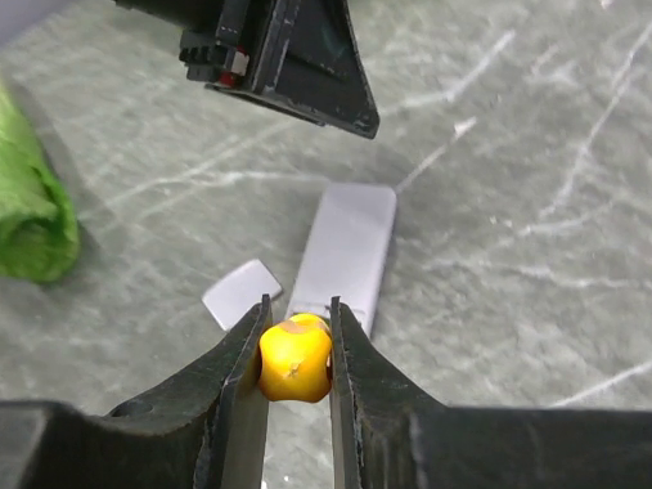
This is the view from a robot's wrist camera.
Q: If you measured from the camera, would the surface at column 136, row 294 or the surface at column 322, row 66 be closer?
A: The surface at column 322, row 66
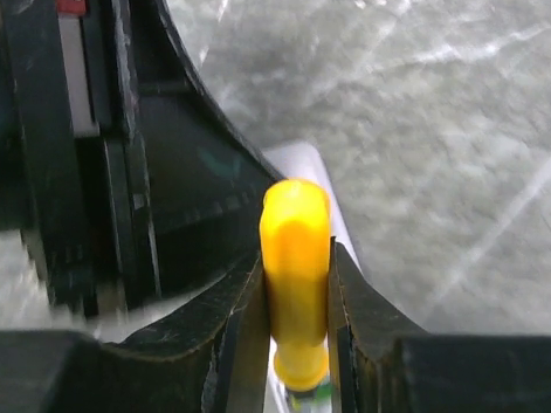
Q: If you measured from the camera, would the surface at column 398, row 47 or the surface at column 329, row 284 be closer?
A: The surface at column 329, row 284
